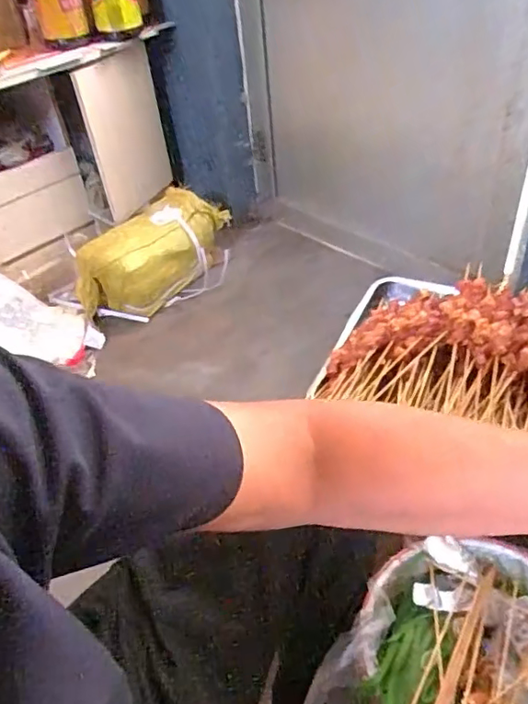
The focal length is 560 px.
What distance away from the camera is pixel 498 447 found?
313 millimetres

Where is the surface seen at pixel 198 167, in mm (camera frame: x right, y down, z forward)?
(-194, -543, 1651)

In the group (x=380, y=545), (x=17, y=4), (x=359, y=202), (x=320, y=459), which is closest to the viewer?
(x=320, y=459)

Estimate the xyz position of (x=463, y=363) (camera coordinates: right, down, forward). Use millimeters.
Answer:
(240, 14, 676)

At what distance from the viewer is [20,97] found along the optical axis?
116.6 cm

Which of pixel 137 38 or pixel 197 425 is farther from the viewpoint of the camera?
pixel 137 38

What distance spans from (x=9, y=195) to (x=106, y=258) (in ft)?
0.871

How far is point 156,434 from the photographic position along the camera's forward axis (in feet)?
0.853

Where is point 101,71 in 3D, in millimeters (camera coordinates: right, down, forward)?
(-368, -637, 1271)

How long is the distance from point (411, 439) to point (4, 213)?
1.290 metres

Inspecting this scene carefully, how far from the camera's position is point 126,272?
1.314 metres

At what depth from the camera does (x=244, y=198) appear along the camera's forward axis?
1737 millimetres

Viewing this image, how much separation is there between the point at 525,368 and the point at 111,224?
1097 mm

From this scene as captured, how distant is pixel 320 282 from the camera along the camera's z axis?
4.674 ft

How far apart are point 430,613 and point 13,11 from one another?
1317 mm

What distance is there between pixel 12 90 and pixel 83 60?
167 mm

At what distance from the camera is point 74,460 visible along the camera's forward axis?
227 millimetres

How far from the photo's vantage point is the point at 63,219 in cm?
139.3

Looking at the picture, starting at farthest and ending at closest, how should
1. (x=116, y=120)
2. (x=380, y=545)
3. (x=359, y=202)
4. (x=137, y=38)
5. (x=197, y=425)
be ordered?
(x=359, y=202) > (x=116, y=120) > (x=137, y=38) > (x=380, y=545) > (x=197, y=425)

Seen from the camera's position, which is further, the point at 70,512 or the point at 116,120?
the point at 116,120

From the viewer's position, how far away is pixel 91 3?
115.2cm

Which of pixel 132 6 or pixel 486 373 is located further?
pixel 132 6

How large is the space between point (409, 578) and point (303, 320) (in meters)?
0.782
